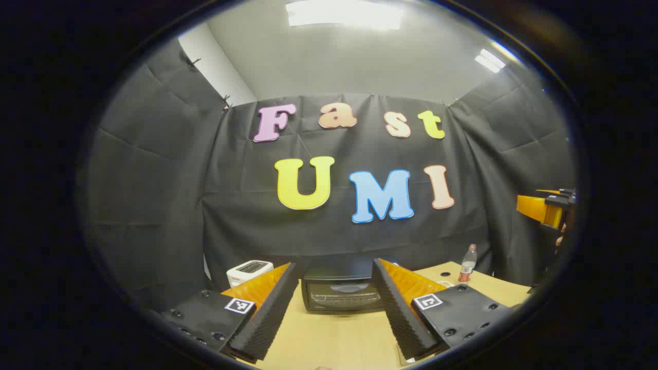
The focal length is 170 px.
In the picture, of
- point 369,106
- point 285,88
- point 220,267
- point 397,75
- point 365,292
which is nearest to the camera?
point 365,292

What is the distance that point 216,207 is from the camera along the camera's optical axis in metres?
0.855

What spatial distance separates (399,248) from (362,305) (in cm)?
47.2

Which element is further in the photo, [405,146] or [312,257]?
[405,146]

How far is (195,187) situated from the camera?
77.0 cm

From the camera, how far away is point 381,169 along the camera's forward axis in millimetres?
945

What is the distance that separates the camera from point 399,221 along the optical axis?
847 mm

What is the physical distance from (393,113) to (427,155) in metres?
0.452

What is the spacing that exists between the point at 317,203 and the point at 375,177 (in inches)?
14.81

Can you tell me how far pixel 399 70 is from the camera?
166.1cm

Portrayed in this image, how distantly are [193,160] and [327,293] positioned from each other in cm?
109.5

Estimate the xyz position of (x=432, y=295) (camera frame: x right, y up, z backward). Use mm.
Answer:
(59, -70, -60)

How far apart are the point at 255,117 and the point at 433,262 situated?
5.498 ft

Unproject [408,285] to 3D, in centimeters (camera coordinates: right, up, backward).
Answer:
(5.6, -7.8, -8.6)

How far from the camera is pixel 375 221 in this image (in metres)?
0.858

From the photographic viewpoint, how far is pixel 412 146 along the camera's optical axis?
984 millimetres

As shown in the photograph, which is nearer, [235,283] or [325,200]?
[235,283]

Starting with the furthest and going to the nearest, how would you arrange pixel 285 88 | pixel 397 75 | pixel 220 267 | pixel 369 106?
1. pixel 285 88
2. pixel 397 75
3. pixel 369 106
4. pixel 220 267

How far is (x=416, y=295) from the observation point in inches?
2.80

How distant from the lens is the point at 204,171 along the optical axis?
87.2cm

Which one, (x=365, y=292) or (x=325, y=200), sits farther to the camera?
(x=325, y=200)

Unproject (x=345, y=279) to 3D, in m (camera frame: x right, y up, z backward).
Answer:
(0.050, -0.325, -0.438)

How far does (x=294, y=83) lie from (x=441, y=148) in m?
2.401
